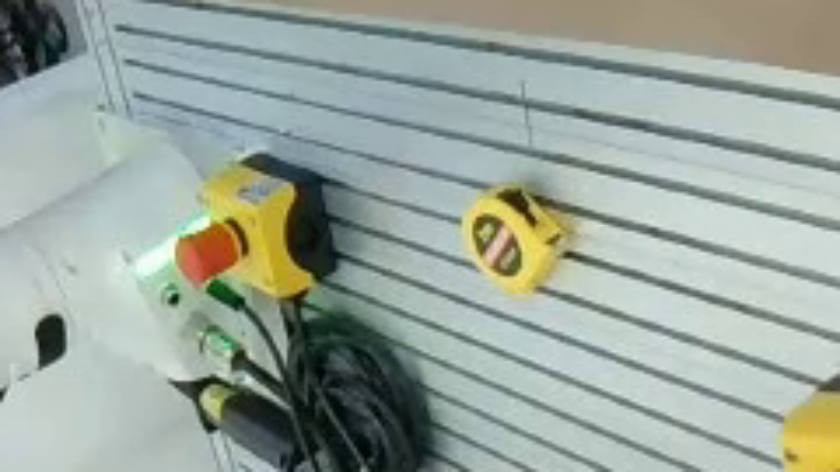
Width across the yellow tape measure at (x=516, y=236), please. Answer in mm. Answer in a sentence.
A grasp on the yellow tape measure at (x=516, y=236) requires a jaw opening of about 59 mm.
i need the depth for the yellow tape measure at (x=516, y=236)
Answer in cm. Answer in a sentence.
From the viewpoint of this photo, the yellow tape measure at (x=516, y=236) is 70.8 cm away.
